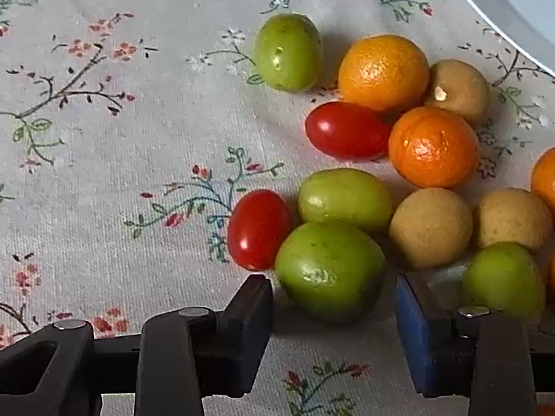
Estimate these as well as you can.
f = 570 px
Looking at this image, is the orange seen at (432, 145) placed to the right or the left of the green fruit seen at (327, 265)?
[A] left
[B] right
[B] right
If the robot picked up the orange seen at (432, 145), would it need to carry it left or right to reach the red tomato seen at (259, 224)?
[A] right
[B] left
[B] left
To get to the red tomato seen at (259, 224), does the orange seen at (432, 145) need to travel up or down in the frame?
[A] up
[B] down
[B] down
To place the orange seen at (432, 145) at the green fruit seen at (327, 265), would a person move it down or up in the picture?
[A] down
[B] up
[A] down
